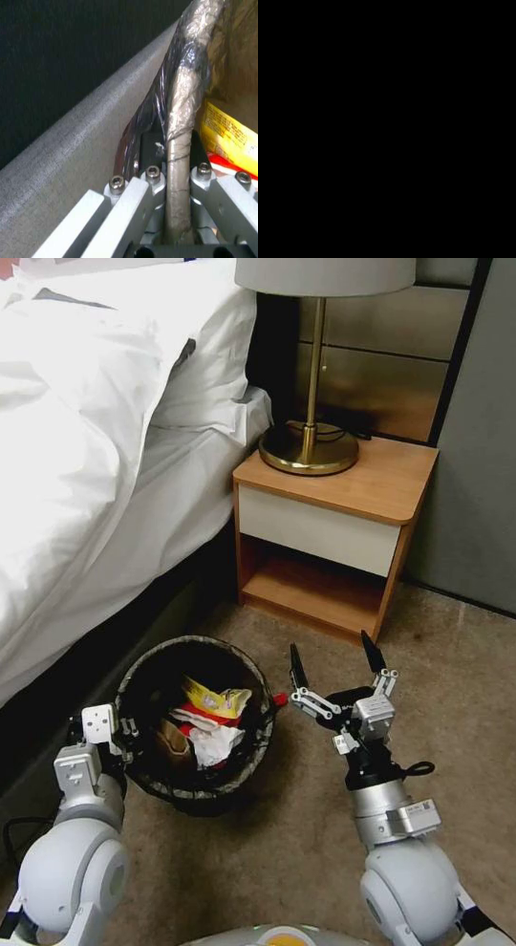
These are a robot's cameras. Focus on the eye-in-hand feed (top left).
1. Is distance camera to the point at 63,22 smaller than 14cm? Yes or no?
no
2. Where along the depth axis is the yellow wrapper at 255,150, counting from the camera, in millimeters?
187mm
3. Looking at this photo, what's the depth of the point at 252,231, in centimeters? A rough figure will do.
6cm
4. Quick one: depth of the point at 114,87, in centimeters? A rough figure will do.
30cm
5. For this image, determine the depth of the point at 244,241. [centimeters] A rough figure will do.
6cm
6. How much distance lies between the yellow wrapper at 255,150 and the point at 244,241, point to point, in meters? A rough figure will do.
0.16m
